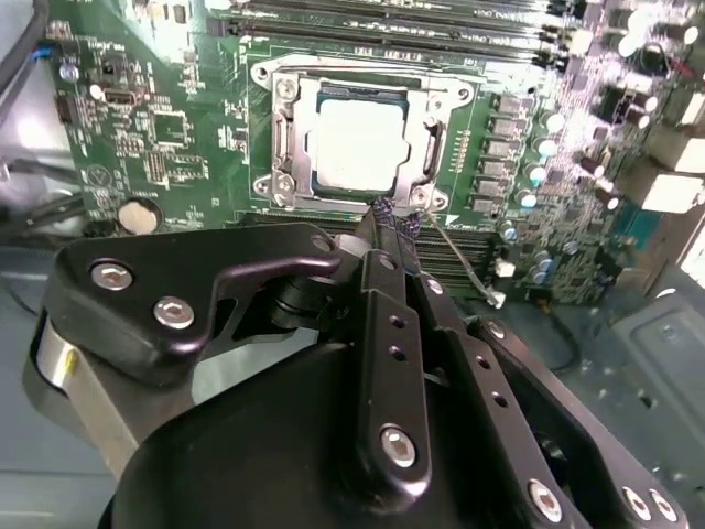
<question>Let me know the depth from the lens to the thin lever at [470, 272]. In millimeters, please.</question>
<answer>253 mm, roughly.</answer>
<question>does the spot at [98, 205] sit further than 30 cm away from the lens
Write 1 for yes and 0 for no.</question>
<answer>0</answer>
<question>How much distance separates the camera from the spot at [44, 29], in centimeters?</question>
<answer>17.4 cm from the camera.</answer>
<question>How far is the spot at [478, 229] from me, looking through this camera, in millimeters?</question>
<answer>I'd estimate 244 mm.</answer>
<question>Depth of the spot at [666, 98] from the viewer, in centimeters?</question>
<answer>About 20.5 cm.</answer>
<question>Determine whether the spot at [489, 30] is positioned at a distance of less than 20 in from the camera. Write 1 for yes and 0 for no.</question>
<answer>1</answer>
